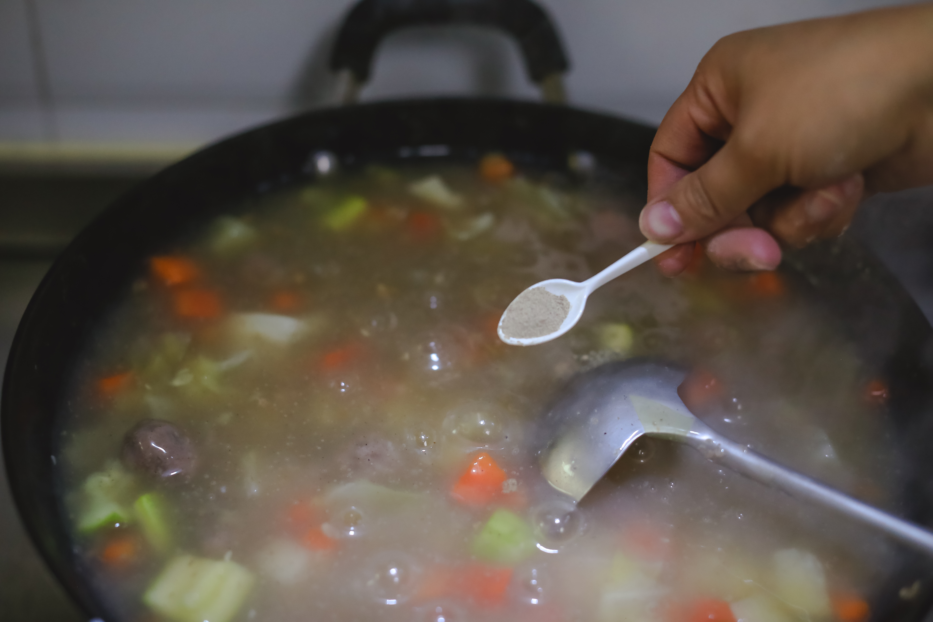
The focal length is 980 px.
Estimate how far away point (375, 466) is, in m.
0.357
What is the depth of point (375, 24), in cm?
46.6
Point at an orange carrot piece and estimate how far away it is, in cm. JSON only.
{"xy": [480, 482], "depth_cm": 35.4}
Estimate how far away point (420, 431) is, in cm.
36.7
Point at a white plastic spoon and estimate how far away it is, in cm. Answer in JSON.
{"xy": [574, 296], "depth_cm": 36.0}
